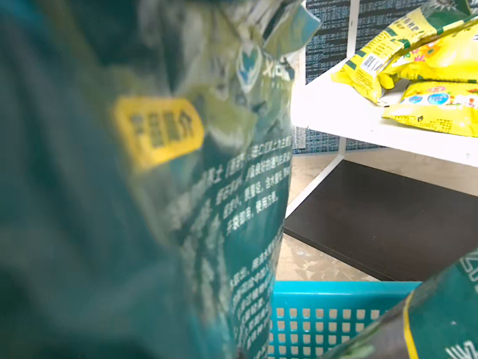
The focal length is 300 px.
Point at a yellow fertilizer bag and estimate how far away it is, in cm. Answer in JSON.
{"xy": [477, 110], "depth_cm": 23.9}
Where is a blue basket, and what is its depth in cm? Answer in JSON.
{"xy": [319, 312], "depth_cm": 25.2}
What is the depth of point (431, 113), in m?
0.258
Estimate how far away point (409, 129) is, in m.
0.276
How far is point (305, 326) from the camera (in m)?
0.261
